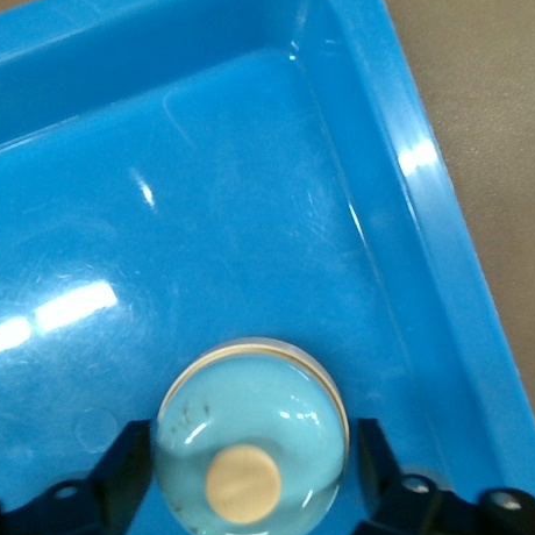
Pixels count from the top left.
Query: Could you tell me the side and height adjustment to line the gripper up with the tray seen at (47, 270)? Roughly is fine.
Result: left by 7 centimeters, up by 6 centimeters
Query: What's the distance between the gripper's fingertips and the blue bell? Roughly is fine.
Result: about 5 centimeters
